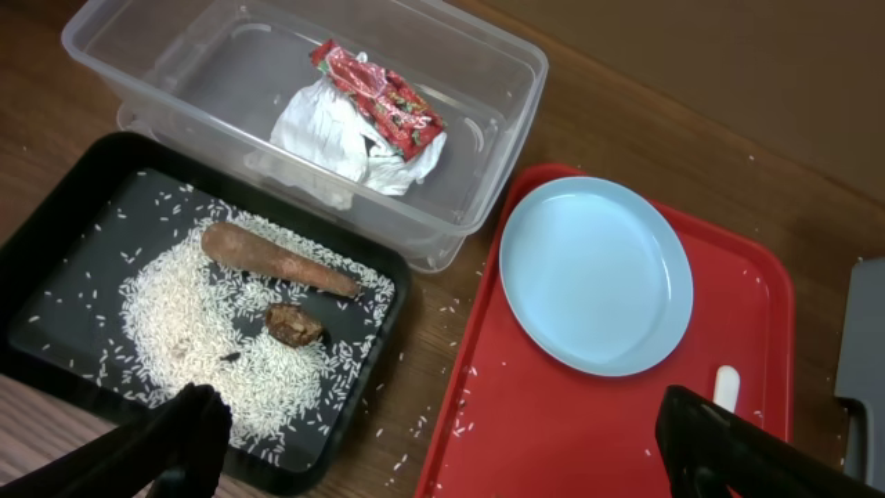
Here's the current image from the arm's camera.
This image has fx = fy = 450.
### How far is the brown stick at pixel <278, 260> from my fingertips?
roughly 28.8 cm

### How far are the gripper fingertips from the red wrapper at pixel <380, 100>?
roughly 36.0 cm

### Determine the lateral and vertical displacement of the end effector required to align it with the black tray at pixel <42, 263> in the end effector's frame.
30.4 cm left, 8.5 cm down

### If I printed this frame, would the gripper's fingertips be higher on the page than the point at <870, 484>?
yes

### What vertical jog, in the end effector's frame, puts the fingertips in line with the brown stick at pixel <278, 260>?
9.0 cm down

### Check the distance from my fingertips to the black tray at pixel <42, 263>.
roughly 38.8 cm

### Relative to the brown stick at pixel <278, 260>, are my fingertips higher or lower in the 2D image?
lower

